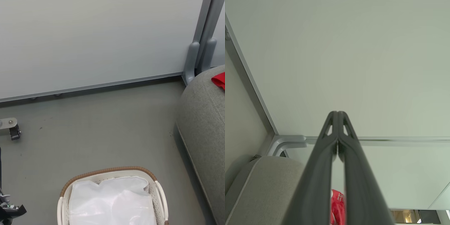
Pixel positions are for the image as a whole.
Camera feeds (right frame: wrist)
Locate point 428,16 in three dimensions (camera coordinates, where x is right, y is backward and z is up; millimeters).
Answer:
(288, -467, 304)

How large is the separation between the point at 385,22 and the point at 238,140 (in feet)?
2.48

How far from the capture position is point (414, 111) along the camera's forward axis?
712 millimetres

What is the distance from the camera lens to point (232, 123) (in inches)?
24.75

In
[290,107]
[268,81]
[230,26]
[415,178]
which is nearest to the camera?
[230,26]

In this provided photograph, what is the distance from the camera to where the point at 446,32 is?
1.616 feet

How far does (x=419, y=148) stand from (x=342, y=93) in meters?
0.55

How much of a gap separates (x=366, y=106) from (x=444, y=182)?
0.87m

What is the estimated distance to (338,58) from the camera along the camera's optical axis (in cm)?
57.8

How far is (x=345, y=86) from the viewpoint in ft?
2.15

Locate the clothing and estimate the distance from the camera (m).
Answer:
[337, 206], 0.630 m

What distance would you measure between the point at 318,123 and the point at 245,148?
1.209 feet

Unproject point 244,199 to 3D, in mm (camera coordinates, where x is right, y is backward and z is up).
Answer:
(-337, -535, -317)

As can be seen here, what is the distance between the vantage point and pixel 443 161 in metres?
0.92

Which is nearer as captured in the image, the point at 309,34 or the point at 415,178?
the point at 309,34

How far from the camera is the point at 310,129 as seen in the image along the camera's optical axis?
0.84 metres

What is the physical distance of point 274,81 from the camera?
655 millimetres

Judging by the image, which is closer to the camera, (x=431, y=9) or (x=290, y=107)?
(x=431, y=9)
